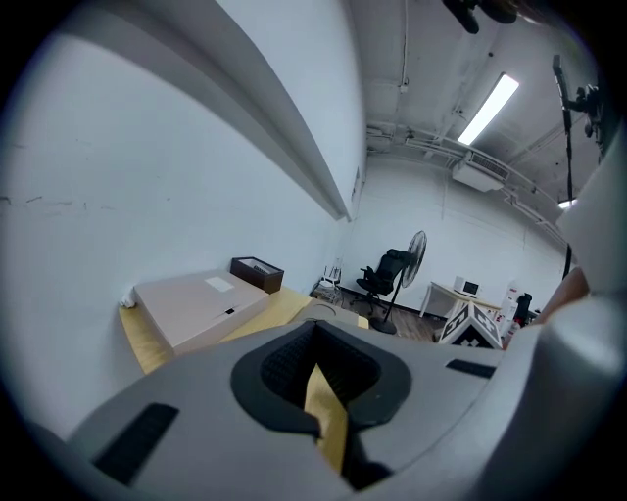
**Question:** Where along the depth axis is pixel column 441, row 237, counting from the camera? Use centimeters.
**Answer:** 236.2 cm, roughly.

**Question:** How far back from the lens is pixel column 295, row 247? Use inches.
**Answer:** Estimated at 45.7 in.

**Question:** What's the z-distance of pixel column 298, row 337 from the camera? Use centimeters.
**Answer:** 8.5 cm.

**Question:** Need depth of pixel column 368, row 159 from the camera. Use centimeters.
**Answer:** That's 271.5 cm.

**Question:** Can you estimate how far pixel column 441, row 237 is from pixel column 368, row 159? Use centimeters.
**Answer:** It comes to 214.0 cm.

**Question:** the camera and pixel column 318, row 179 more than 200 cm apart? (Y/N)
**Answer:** N

